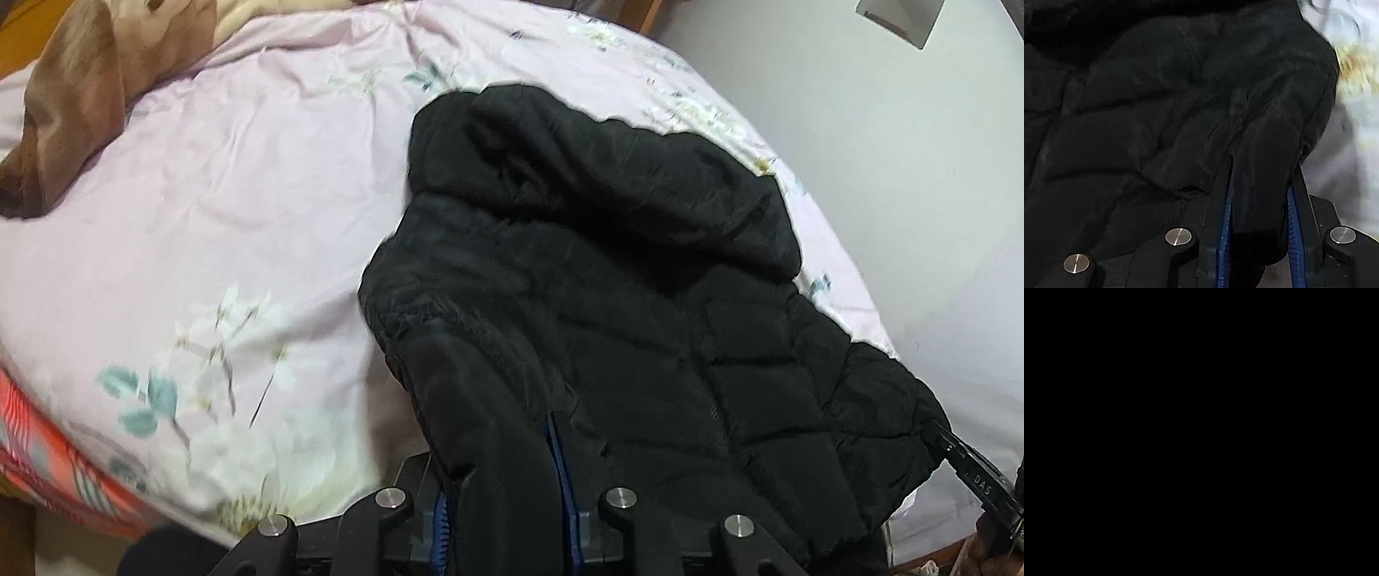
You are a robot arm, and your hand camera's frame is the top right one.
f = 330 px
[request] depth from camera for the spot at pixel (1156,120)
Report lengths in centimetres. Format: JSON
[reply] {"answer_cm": 28.4}
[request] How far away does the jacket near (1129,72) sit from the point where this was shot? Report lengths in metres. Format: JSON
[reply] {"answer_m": 0.321}
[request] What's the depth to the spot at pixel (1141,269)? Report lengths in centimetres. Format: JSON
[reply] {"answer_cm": 7.3}
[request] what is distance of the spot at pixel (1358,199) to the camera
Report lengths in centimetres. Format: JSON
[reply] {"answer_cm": 20.7}
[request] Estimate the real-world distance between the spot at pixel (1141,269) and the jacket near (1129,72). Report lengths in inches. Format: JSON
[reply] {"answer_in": 10.8}
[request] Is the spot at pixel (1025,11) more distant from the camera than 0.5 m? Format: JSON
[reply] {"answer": false}
